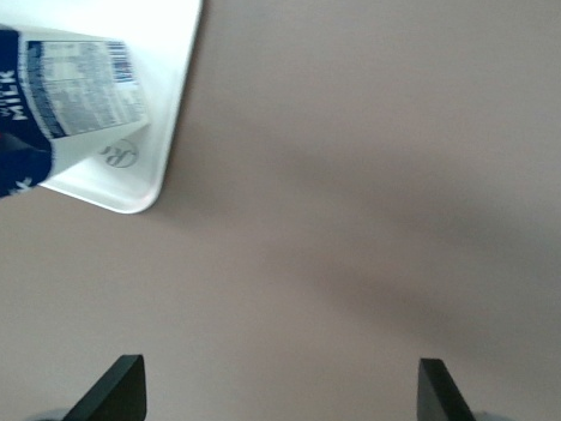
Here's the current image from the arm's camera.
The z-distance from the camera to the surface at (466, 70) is 0.341 m.
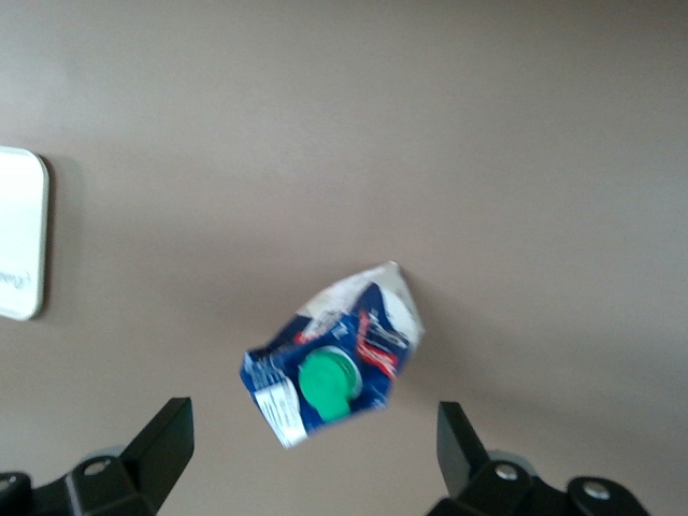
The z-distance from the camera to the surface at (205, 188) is 0.462 m.
